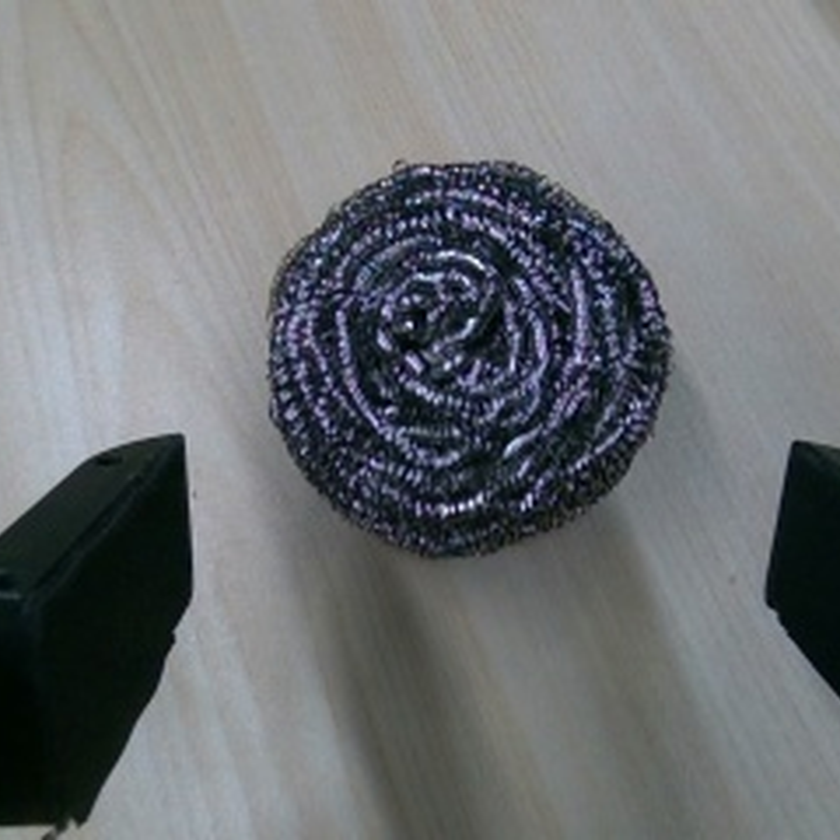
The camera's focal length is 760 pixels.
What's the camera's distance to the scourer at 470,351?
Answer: 10.2 centimeters
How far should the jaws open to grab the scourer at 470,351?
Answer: 5.5 centimeters
